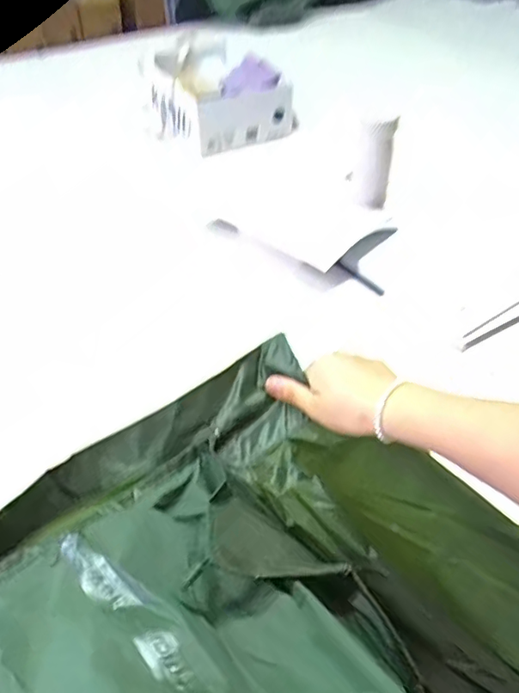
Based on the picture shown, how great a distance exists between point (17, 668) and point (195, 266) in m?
0.723

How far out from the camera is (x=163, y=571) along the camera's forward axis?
0.365m

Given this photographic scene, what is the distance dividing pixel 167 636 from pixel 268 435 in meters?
0.185

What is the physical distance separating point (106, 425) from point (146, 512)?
616 mm

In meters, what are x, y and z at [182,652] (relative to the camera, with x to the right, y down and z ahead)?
(-0.043, 0.169, 0.307)

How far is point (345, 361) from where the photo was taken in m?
0.471

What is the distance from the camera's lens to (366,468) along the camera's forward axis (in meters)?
0.483

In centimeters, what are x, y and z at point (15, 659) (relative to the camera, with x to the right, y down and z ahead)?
(-13.2, 16.9, 30.0)

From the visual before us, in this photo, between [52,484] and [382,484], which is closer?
[52,484]

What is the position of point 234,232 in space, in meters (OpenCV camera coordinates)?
(-0.044, -0.197, 0.962)

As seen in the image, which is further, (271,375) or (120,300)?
(120,300)

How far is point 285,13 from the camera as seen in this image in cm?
165.2

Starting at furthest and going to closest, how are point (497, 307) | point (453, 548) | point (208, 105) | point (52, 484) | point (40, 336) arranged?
point (208, 105) > point (40, 336) > point (497, 307) > point (453, 548) > point (52, 484)

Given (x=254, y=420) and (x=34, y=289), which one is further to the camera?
(x=34, y=289)

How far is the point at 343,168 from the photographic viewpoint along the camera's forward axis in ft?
3.400

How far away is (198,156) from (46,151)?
1.377 feet

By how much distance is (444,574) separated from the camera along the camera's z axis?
458 mm

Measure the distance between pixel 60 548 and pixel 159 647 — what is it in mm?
99

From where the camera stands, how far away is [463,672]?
1.329ft

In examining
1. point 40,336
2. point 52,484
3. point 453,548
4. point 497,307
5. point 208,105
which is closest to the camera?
point 52,484

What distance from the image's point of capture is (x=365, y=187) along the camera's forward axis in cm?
101.7

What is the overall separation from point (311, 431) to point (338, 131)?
0.711 m

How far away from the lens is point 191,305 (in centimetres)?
97.2
